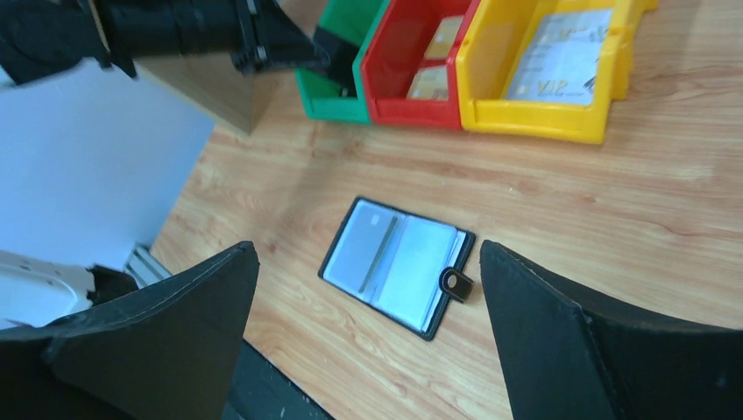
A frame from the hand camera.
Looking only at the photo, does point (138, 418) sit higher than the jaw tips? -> no
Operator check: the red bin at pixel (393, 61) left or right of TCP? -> right
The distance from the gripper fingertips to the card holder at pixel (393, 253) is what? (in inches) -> 8.9 inches
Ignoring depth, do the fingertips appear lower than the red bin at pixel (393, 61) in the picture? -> yes
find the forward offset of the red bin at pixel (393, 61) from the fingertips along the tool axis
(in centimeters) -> 32.4 centimeters
